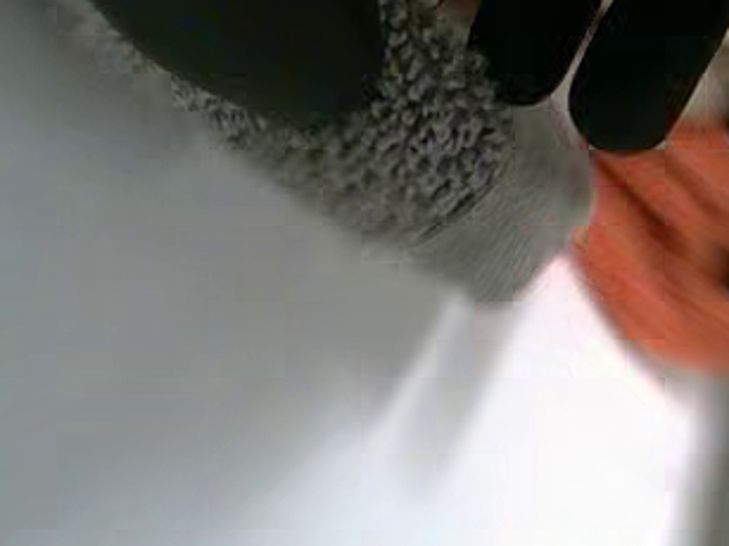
Operator: Please determine how far apart the surface at (32, 302) and the surface at (317, 392) are.
(A) 24.8 cm
(B) 11.5 cm
(C) 53.3 cm
(D) 5.4 cm
Robot: (D)
Operator: Find the depth of the surface at (411, 376).
(A) 41.8 cm
(B) 19.8 cm
Robot: (B)
Operator: Am I right that the surface at (32, 302) is closer to the camera than the surface at (544, 485), or not?
(A) No
(B) Yes
Robot: (B)
Operator: How much is the distance from the surface at (704, 122) to the surface at (544, 485)?
(A) 20.0 cm
(B) 9.9 cm
(C) 40.5 cm
Robot: (B)
Operator: What's the camera depth reading for the surface at (317, 392)?
(A) 12.0 cm
(B) 27.4 cm
(C) 41.4 cm
(D) 18.1 cm
Robot: (D)
